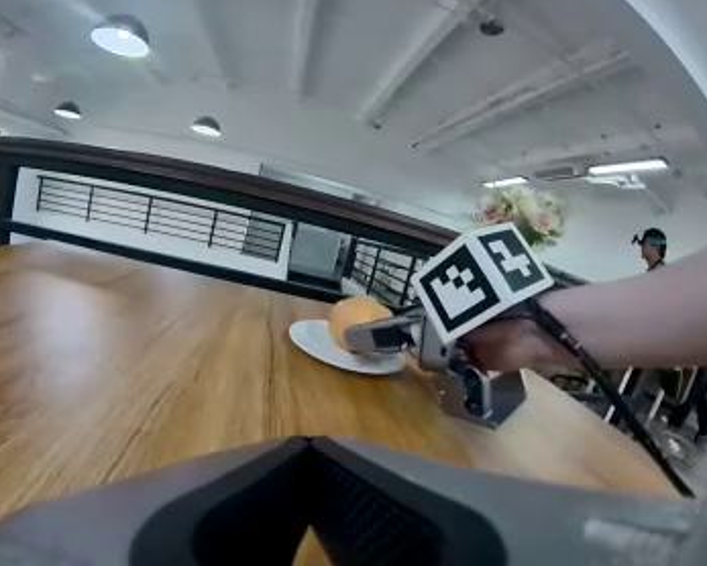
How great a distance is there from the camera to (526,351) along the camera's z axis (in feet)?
0.888

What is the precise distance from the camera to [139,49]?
5.925 ft

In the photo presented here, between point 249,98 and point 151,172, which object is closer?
point 151,172

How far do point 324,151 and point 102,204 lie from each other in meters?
4.731

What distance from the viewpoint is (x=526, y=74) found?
3.226m

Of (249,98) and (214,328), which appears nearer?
(214,328)

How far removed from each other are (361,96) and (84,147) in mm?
5436

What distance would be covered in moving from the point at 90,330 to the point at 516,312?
0.401 m

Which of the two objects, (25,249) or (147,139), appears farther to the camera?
(147,139)

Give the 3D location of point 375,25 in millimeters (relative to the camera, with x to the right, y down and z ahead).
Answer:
(394, -3137, 3141)

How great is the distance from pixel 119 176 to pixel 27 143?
0.307m

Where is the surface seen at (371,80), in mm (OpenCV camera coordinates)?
(388, -3213, 4410)

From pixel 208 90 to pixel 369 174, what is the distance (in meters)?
3.548

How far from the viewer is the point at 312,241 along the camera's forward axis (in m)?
6.393

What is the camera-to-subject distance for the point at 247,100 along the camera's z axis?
5.023m

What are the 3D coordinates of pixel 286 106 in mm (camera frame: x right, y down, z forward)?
(-1175, -3350, 5219)

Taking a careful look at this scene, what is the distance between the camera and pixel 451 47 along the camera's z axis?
3.219m

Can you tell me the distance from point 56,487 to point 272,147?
20.505ft

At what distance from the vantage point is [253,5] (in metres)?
2.878

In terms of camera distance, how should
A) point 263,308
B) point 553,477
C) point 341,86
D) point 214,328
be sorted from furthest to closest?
point 341,86
point 263,308
point 214,328
point 553,477

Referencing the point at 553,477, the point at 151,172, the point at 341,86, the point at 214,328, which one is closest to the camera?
the point at 553,477

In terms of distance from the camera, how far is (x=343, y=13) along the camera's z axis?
2.988 metres

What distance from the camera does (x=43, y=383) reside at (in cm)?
14.6
